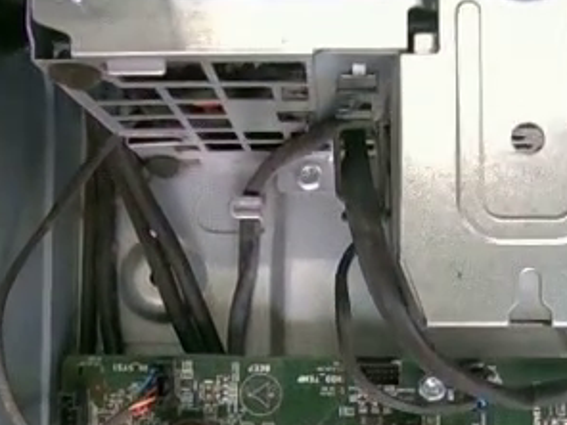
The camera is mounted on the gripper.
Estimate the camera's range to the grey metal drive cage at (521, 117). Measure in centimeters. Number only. 14.5
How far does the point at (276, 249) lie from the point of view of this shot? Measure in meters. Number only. 0.242
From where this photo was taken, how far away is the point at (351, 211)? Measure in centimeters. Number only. 16.0
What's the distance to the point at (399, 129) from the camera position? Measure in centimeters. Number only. 14.7
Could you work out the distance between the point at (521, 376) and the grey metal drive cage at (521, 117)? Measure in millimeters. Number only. 100
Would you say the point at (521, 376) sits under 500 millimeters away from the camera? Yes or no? yes
